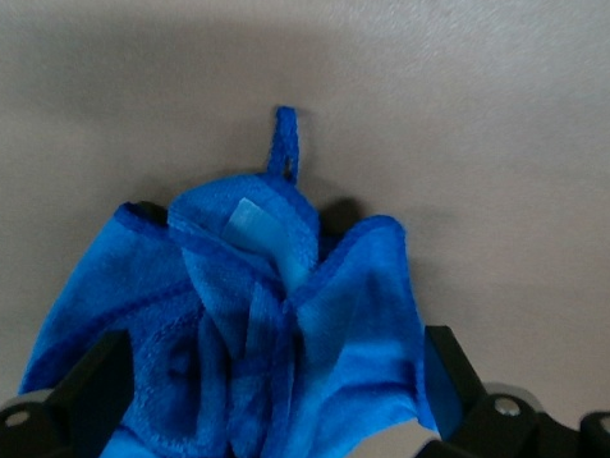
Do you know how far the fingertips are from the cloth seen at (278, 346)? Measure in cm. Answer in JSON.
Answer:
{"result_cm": 1.9}
